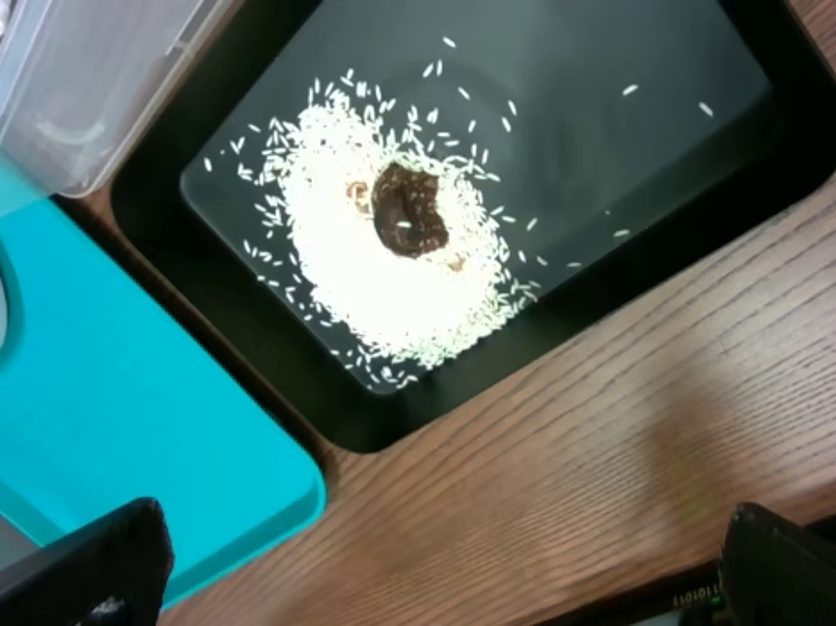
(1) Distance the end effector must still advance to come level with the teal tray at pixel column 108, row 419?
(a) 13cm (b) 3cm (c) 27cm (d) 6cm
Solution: (c) 27cm
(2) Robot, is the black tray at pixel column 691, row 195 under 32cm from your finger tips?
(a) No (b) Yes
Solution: (b) Yes
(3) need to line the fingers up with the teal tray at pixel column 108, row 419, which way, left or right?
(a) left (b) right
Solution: (a) left
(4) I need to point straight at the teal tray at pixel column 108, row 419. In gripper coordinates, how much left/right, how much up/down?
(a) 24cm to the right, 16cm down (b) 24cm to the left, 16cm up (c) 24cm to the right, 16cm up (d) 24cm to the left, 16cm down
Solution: (d) 24cm to the left, 16cm down
